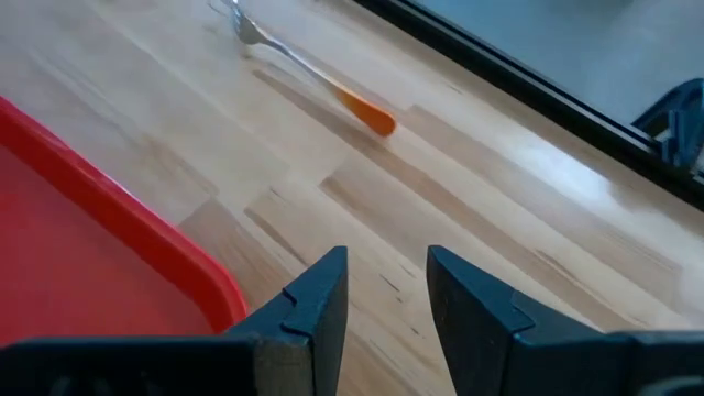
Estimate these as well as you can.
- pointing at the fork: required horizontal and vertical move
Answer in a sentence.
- Adjust 0.2 cm left and 2.1 cm up.
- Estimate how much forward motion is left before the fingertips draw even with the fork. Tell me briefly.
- Roughly 18.0 cm.
